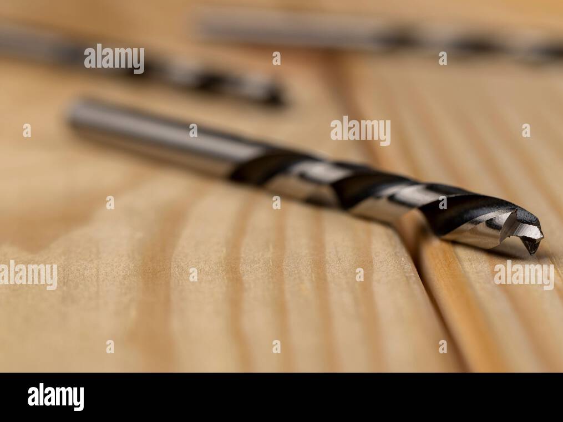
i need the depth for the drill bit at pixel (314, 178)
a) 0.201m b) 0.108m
a) 0.201m
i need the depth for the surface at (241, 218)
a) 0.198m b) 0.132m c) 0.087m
a) 0.198m
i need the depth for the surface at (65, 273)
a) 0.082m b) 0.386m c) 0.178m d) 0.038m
c) 0.178m
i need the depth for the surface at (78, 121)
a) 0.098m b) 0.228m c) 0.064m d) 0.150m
b) 0.228m
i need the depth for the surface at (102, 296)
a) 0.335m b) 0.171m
b) 0.171m
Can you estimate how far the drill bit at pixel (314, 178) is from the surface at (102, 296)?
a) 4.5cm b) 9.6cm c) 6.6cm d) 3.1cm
a) 4.5cm
